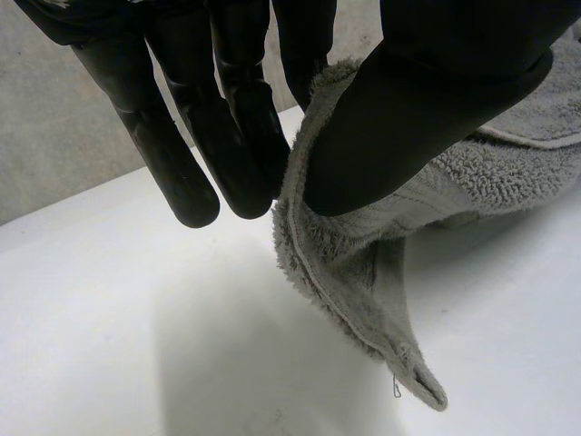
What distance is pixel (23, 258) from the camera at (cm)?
approximately 46.7 cm
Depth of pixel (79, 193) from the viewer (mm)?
approximately 609 mm
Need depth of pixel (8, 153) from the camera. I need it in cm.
approximately 55.3 cm
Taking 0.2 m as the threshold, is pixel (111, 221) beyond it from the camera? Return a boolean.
true
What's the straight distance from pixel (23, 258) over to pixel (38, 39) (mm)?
approximately 320 mm
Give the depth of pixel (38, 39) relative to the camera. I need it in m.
approximately 0.517 m
